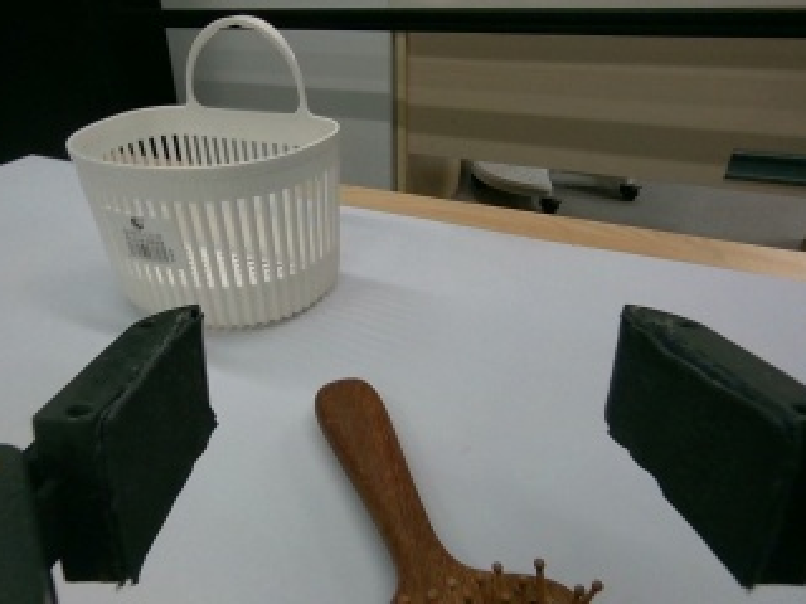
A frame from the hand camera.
If a hook dragged the basket at (210, 182) horizontally until it lined up with the picture's centre, would it move right or left?
Right

Plotting raw top-origin pixel (x, y) centers on a standard y-up chart, which point sits nearer the chart's top, the handle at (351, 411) or the wooden hairbrush?
The wooden hairbrush

